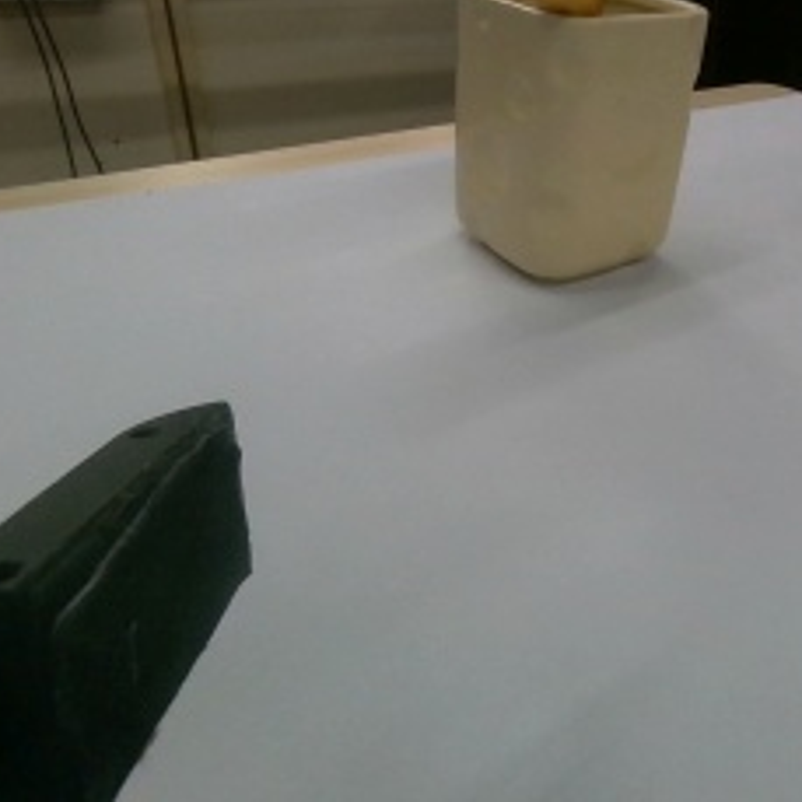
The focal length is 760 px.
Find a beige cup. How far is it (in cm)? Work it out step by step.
Location: (572, 82)
Endpoints: (573, 279), (582, 20)
Apparent span = sqrt((582 - 573)^2 + (279 - 20)^2) = 259 px
Real span: about 10.3 cm
Distance = focal length * real span / apparent span = 760 * 10.3 / 259 = 30.2 cm
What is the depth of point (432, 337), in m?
0.290
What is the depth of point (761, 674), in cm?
17.8
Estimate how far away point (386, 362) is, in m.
0.275
